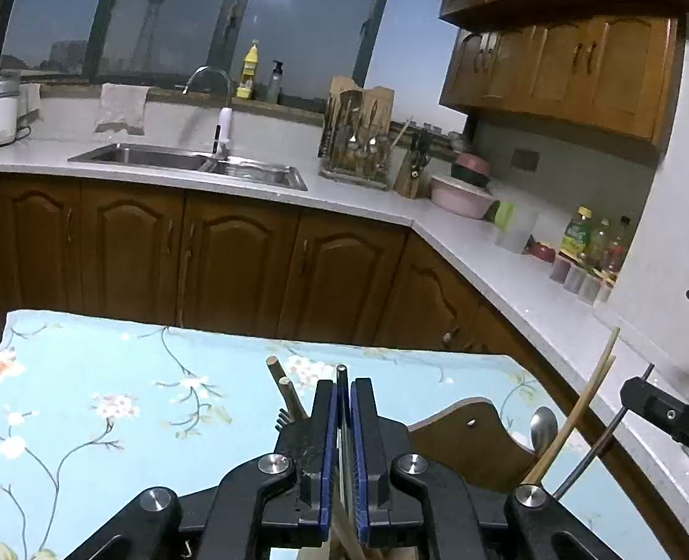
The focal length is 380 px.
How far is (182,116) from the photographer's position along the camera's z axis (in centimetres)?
140.5

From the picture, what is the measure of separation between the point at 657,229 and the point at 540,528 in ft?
3.053

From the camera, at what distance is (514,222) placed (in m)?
1.150

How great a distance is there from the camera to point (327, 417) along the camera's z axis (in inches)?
4.04

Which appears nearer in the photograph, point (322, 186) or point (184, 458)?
point (184, 458)

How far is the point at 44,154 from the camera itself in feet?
3.285

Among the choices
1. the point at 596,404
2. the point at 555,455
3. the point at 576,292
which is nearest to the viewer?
the point at 555,455

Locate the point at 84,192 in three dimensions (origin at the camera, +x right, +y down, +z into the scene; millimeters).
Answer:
(-789, -274, 952)

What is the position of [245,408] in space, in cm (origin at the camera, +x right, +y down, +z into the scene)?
(-10.4, 13.5, 38.0)

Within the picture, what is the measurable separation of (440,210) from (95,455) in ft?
4.837

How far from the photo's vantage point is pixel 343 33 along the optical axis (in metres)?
1.551

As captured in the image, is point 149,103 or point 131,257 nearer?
point 131,257

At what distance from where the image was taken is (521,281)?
35.91 inches

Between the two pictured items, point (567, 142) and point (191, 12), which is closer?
point (567, 142)

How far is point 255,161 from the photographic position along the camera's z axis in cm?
150.4

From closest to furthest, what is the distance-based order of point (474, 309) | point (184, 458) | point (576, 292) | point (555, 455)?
point (555, 455) < point (184, 458) < point (474, 309) < point (576, 292)

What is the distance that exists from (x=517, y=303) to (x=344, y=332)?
73.0 cm

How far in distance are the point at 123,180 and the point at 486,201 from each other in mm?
1366

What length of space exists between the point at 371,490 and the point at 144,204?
3.785 feet

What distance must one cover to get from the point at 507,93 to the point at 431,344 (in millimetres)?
943

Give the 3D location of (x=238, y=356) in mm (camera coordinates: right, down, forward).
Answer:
(-130, 94, 454)

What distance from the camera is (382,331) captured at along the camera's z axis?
1347mm

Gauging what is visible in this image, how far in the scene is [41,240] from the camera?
0.963 m
